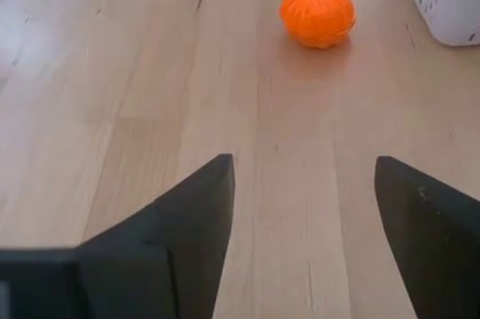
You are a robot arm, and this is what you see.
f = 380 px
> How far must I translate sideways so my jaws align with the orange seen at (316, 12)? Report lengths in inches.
Right: 0.7 in
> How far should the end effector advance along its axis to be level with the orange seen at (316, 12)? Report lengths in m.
0.167 m
